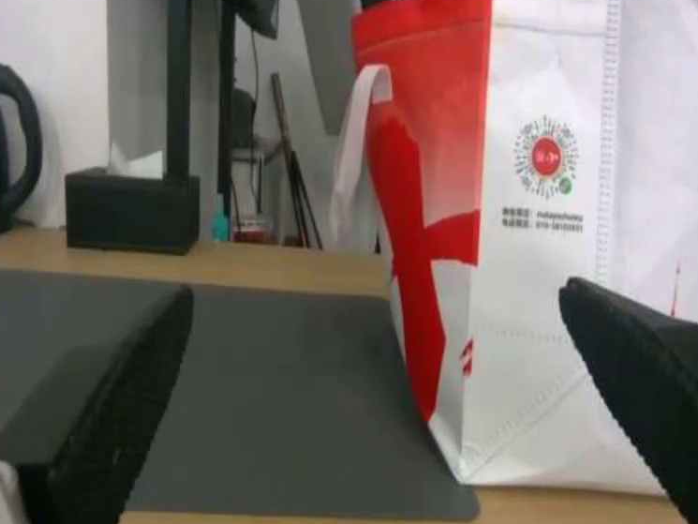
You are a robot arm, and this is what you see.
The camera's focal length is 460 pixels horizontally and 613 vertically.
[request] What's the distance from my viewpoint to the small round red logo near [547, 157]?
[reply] 33.1 cm.
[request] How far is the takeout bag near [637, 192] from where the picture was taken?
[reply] 32.8 cm.
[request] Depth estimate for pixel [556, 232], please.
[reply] 33.2 cm.
